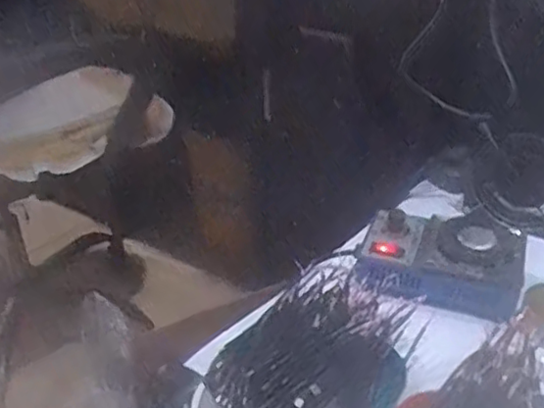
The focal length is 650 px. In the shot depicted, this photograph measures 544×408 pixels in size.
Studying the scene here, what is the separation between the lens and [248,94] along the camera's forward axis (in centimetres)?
125.2

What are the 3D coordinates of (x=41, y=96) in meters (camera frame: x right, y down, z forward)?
(-0.325, -0.151, 0.912)

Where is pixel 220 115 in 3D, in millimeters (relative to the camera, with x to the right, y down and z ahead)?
(-105, -179, 1311)

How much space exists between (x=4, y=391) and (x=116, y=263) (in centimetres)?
38.8

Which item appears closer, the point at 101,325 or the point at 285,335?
the point at 285,335

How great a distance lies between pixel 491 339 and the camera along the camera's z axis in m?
0.504

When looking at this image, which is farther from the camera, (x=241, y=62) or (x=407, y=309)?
(x=241, y=62)

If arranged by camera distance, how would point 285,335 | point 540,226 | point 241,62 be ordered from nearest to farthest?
point 285,335 < point 540,226 < point 241,62

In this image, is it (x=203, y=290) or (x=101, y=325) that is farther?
(x=203, y=290)

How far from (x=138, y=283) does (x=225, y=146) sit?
0.383 meters

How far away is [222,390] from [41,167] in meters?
0.551

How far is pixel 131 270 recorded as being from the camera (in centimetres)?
147.4

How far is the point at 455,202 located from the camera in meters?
0.767

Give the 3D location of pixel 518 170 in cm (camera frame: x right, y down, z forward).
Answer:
(27.8, -3.8, 73.9)

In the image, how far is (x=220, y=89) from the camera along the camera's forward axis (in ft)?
4.054

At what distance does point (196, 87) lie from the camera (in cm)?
123.0

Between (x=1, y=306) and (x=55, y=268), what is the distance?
8.44 inches

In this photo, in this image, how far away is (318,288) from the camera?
58.5 cm

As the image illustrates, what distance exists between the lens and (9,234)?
1.289 metres

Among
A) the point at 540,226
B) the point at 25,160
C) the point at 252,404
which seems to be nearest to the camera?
the point at 252,404

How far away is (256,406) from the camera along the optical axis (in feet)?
1.554

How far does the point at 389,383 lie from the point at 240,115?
904 mm

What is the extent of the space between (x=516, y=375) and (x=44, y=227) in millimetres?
1263
